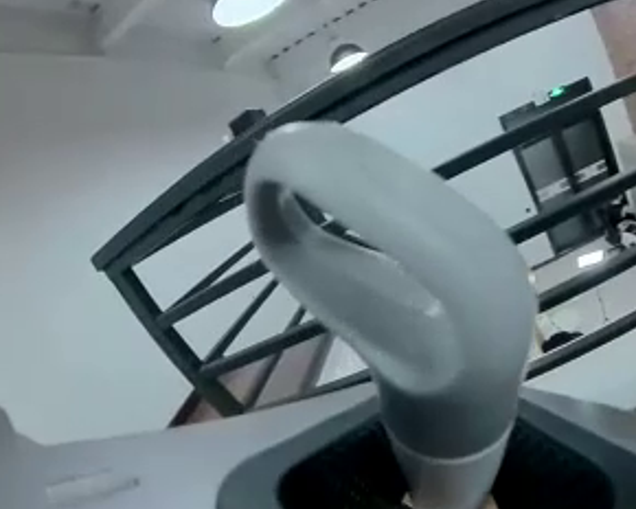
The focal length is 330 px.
(1) Which is nearer to us in this shot, the spot at pixel (632, 303) or the spot at pixel (169, 264)?
Solution: the spot at pixel (169, 264)
(2) Which is nearer to us in this shot, the spot at pixel (630, 12) or the spot at pixel (169, 213)?
Solution: the spot at pixel (169, 213)
(3) Which is nearer to us in this shot, the spot at pixel (255, 36) or the spot at pixel (237, 132)?
Solution: the spot at pixel (237, 132)
(4) Does the gap between the lens and the spot at pixel (229, 69) exceed 3 m? (Y/N)
Solution: Y
(5) Now find how far the spot at pixel (237, 132) is from the spot at pixel (255, 36).
Solution: approximately 3.01 m
